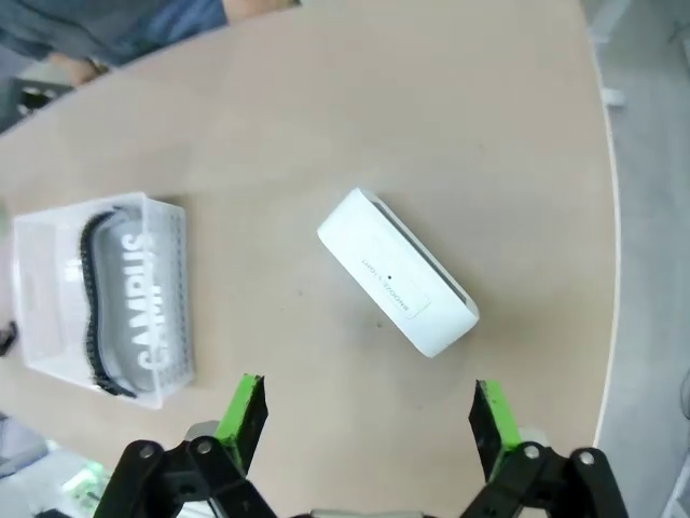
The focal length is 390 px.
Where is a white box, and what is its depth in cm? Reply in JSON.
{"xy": [398, 273], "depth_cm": 27.6}
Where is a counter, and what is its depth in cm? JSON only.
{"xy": [431, 108], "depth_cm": 32.8}
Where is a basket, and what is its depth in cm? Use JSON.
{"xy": [98, 206], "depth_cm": 35.2}
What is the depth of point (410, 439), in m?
0.35
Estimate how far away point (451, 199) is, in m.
0.33
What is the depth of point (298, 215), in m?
0.37
